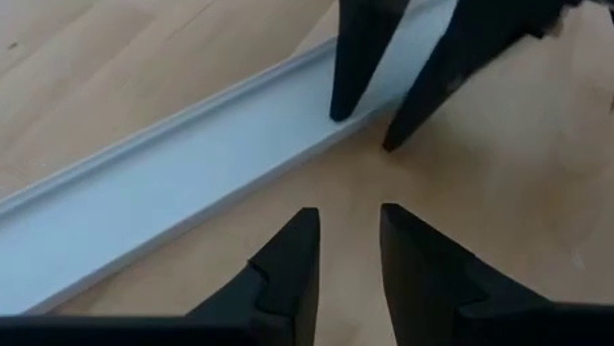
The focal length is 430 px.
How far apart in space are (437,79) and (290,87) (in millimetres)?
75

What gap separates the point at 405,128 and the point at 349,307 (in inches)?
2.96

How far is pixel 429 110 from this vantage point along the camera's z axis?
17.1 centimetres

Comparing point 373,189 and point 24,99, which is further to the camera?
point 24,99

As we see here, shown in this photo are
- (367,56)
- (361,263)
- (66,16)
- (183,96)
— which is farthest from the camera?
(66,16)

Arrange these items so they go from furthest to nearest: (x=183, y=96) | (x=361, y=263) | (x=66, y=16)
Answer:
(x=66, y=16)
(x=183, y=96)
(x=361, y=263)

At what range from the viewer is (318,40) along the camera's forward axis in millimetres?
231

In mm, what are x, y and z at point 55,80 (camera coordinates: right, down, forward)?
(-130, -48, 220)

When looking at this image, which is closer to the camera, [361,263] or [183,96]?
[361,263]

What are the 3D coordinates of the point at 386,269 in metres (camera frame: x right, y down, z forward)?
(0.018, 0.022, 0.101)

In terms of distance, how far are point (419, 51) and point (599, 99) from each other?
0.087 meters

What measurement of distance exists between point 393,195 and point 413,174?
0.014m

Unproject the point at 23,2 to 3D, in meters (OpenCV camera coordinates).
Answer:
(-0.177, -0.107, 0.263)

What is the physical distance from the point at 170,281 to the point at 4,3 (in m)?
0.227

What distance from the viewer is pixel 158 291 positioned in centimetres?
15.5

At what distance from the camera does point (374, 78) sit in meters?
0.212

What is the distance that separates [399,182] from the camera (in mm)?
178

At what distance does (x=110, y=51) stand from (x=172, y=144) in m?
0.082

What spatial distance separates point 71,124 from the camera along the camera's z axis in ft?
0.662

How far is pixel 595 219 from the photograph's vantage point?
0.166 m

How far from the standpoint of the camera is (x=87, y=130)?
20.0 cm

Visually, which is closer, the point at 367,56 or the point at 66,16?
the point at 367,56

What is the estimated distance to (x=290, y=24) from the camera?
0.788 feet
